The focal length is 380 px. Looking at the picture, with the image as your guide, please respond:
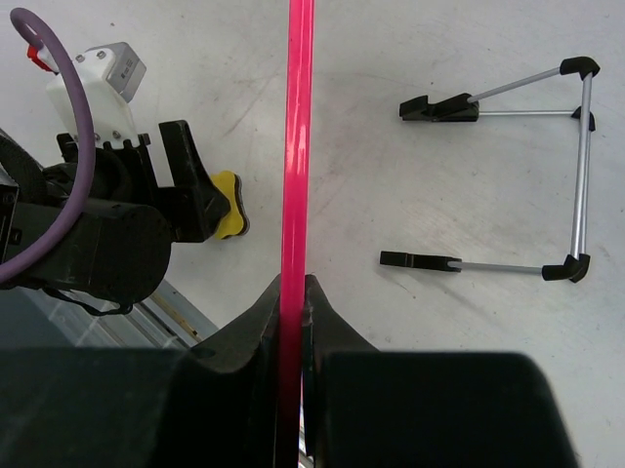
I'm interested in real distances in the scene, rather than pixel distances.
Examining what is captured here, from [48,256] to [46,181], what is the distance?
5.4 cm

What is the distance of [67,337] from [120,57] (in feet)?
1.186

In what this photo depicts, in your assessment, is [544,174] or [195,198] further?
[544,174]

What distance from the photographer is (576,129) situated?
0.346 m

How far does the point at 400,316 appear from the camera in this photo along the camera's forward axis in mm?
369

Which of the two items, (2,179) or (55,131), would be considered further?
(55,131)

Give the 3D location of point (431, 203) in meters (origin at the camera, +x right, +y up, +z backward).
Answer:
(0.116, 0.036, -0.373)

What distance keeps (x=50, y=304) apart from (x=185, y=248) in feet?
0.677

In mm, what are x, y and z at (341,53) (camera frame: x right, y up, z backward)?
(31, 203, -413)

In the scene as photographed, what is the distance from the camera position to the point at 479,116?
0.370m

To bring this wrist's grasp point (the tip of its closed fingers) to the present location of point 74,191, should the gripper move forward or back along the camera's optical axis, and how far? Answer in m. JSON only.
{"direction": "forward", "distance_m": 0.036}

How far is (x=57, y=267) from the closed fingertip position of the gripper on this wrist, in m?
0.121

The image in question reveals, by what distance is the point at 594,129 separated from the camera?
1.115 feet

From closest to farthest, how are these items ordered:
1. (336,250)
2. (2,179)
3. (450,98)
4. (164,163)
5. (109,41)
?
1. (2,179)
2. (450,98)
3. (336,250)
4. (164,163)
5. (109,41)

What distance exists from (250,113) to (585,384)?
420mm

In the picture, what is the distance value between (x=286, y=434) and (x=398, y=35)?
0.413 metres

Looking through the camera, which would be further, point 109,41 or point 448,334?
point 109,41

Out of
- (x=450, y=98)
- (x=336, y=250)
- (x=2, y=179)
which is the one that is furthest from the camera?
(x=336, y=250)

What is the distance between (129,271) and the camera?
0.206m

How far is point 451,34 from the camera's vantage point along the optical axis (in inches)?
15.14

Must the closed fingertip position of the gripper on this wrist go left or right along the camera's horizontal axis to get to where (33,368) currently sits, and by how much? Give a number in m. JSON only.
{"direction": "left", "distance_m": 0.019}

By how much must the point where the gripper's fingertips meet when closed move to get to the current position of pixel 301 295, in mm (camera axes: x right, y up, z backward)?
(3, 2, 50)

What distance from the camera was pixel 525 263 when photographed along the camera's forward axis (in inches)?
13.64

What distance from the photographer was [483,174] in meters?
0.363

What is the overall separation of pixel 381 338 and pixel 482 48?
30.4cm

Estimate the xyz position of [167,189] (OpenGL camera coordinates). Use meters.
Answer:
(-0.118, 0.041, -0.309)

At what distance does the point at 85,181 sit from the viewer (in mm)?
190
